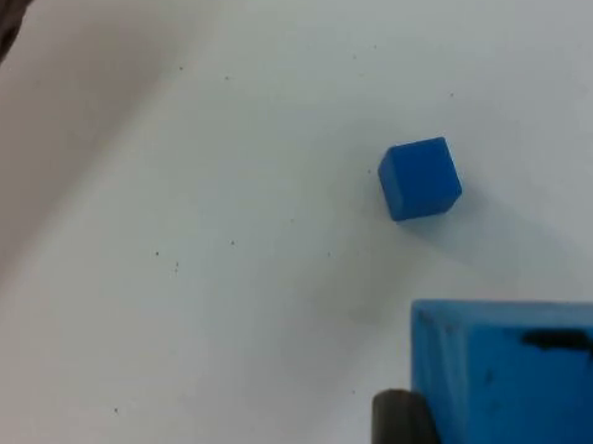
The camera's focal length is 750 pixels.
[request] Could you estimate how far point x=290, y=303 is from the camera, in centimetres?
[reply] Approximately 36.1 centimetres.
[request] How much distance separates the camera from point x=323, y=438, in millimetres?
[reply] Around 340 millimetres.
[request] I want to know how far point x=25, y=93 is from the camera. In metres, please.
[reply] Depth: 0.390 metres.
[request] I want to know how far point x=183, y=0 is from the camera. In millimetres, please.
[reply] It's 416 millimetres away.
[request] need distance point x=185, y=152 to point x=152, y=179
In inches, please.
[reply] Approximately 0.9 inches.
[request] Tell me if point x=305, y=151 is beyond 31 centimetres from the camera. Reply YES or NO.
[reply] YES.
